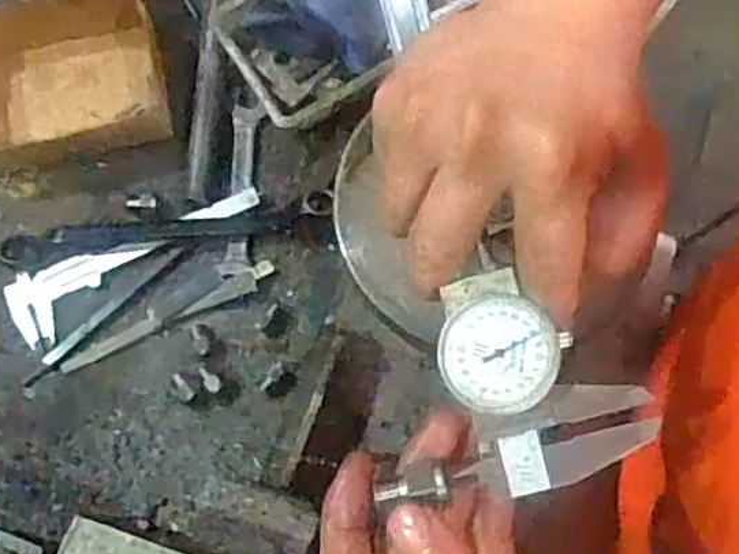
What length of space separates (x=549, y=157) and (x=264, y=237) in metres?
0.435

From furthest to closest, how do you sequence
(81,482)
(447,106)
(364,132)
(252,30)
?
1. (252,30)
2. (81,482)
3. (364,132)
4. (447,106)

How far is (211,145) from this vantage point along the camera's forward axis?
66.9 cm

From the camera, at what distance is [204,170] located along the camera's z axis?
0.659m

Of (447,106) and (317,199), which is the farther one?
(317,199)

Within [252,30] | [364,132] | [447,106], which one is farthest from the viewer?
[252,30]

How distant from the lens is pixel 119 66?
27.54 inches

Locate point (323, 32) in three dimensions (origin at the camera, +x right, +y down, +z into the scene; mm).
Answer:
(-36, -190, 649)

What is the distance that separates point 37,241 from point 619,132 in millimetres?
528

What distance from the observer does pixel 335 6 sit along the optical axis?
0.630 meters

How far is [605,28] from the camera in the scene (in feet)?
0.849

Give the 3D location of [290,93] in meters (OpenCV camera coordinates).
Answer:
(-0.063, -0.146, 0.670)

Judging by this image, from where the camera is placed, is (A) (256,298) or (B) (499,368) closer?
(B) (499,368)

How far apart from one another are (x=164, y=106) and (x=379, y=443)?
12.57 inches

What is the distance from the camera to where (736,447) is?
12.00 inches

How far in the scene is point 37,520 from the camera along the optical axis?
59.1cm

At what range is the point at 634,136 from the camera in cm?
24.1

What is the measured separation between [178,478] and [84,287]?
163mm

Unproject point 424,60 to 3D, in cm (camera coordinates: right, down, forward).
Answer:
(1.7, -6.7, 26.0)

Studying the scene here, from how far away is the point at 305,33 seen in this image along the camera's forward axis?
0.657 m

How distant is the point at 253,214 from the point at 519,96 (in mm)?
432

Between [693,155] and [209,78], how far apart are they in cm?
39.9

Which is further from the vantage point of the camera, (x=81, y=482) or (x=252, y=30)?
(x=252, y=30)
